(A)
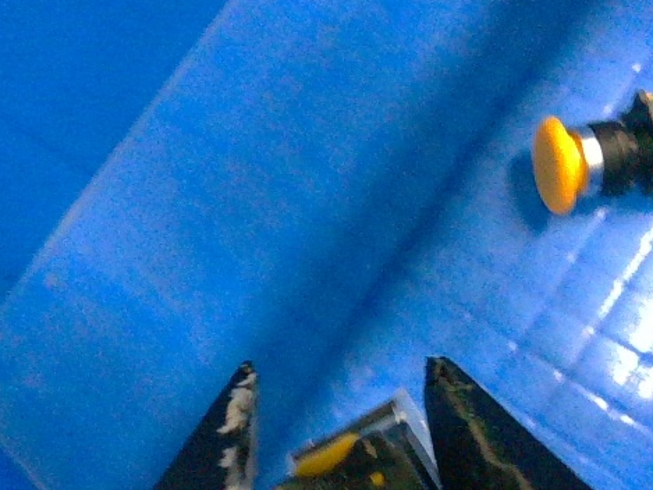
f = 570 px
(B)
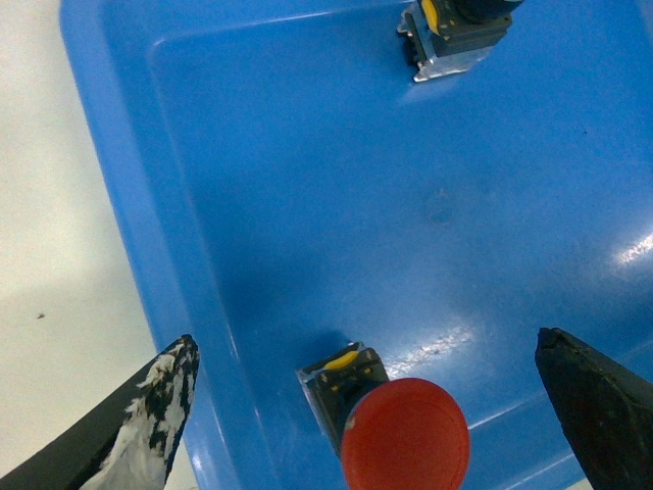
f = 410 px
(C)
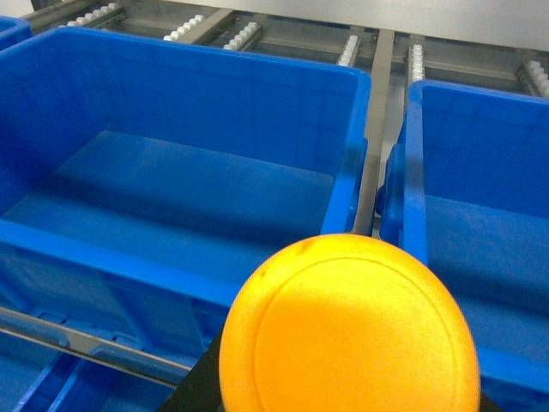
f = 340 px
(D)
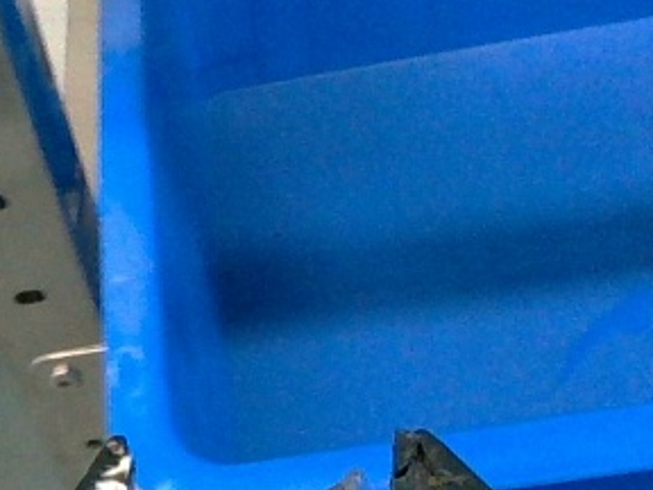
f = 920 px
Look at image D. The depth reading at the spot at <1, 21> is 28.0 cm.
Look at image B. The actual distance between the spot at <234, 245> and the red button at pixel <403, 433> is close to 10.5 cm.
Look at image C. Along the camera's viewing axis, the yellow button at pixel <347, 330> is 6.9 cm out.
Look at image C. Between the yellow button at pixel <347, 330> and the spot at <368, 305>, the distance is 0.7 cm.
